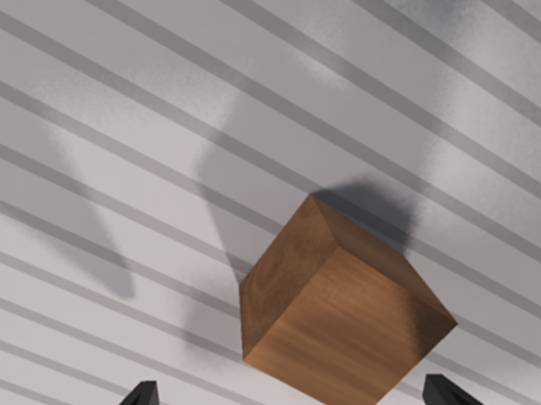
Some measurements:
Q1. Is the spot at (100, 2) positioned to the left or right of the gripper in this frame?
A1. left

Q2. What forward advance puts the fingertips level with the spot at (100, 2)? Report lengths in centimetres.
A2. approximately 2.1 centimetres

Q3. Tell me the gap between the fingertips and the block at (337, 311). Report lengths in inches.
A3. approximately 1.3 inches

